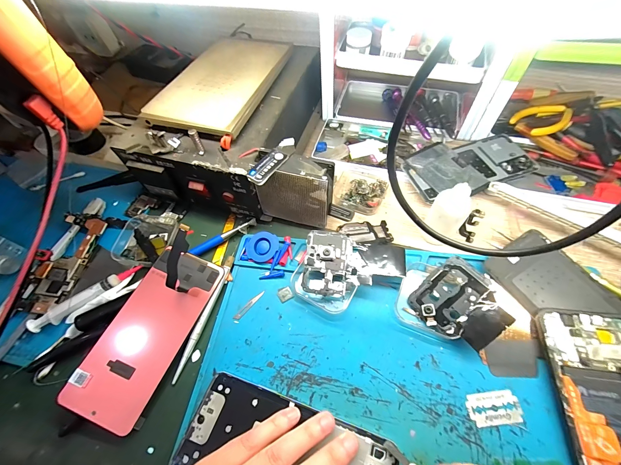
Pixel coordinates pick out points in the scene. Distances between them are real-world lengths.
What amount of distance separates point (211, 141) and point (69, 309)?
22.4 cm

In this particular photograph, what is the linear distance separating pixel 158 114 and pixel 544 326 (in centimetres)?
42.8

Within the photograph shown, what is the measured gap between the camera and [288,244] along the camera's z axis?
0.979 ft

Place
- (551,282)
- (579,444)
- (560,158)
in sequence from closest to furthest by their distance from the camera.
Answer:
(579,444)
(551,282)
(560,158)

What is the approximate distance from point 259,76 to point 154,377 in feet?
1.103

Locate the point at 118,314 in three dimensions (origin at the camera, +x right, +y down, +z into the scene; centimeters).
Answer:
(-18.6, 7.9, 25.7)

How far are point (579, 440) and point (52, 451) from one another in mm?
416

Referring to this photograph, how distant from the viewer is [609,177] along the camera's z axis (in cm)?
32.5

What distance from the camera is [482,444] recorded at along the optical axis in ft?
0.680

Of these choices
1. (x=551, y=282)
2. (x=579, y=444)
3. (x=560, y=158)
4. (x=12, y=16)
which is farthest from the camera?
(x=560, y=158)

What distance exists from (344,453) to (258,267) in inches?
7.11

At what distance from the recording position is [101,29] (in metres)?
0.467

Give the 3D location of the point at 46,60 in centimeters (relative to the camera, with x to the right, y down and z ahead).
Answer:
(-18.4, -12.0, 18.5)

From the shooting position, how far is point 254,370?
24.4 cm

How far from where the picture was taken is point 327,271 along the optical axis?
0.271 metres

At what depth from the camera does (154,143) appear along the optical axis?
0.272m

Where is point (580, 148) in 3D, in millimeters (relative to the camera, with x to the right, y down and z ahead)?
(343, -106, 337)

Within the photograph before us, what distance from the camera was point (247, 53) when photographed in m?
0.337

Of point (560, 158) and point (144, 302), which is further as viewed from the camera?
point (560, 158)

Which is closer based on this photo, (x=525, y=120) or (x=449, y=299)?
(x=449, y=299)

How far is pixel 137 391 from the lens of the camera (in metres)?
0.232

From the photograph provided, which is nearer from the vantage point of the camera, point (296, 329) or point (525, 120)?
point (296, 329)

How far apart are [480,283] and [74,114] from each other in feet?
1.225
